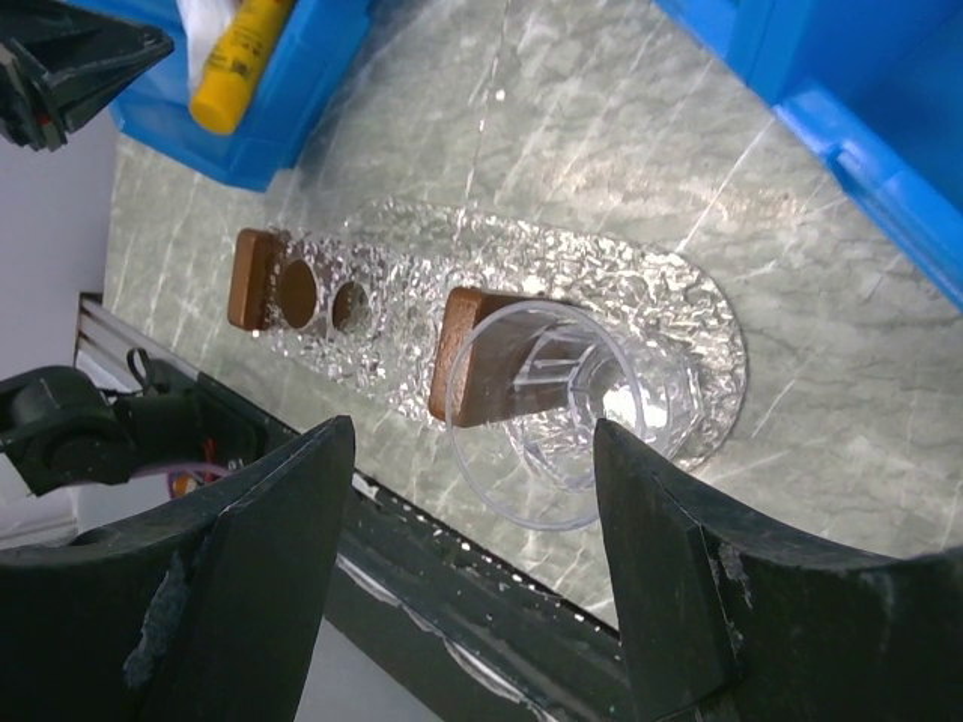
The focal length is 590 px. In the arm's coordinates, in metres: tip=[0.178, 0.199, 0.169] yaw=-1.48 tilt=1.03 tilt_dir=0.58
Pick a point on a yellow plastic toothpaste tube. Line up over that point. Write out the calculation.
Yellow plastic toothpaste tube: pixel (238, 59)
Going straight down, the gripper lands at: (694, 393)
Offset right in the image: about -0.268 m
Offset up in the image: about 0.205 m
Image right, in the arm's axes = (cos(yaw), sin(yaw)) = (cos(-1.48), sin(-1.48)) = (0.091, -0.996)
Image up, in the arm's axes = (-sin(yaw), cos(yaw)) = (0.996, 0.091)
Move = offset right * image right + offset up * image up = -0.268 * (0.091, -0.996) + 0.205 * (0.996, 0.091) = (0.180, 0.286) m
Goal = tip + move = (0.178, 0.199) + (0.180, 0.286) = (0.358, 0.485) m
Length of the move = sqrt(0.180^2 + 0.286^2) = 0.338 m
Lined up before moving (within 0.02 m)? 0.338 >= 0.02, so no
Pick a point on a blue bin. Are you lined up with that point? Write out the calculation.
Blue bin: pixel (322, 36)
Going straight down, the gripper lands at: (694, 393)
Offset right in the image: about -0.216 m
Offset up in the image: about 0.213 m
Image right, in the arm's axes = (cos(yaw), sin(yaw)) = (cos(-1.48), sin(-1.48)) = (0.091, -0.996)
Image up, in the arm's axes = (-sin(yaw), cos(yaw)) = (0.996, 0.091)
Move = offset right * image right + offset up * image up = -0.216 * (0.091, -0.996) + 0.213 * (0.996, 0.091) = (0.192, 0.235) m
Goal = tip + move = (0.178, 0.199) + (0.192, 0.235) = (0.370, 0.434) m
Length of the move = sqrt(0.192^2 + 0.235^2) = 0.303 m
Lined up (within 0.02 m)? 0.303 >= 0.02, so no
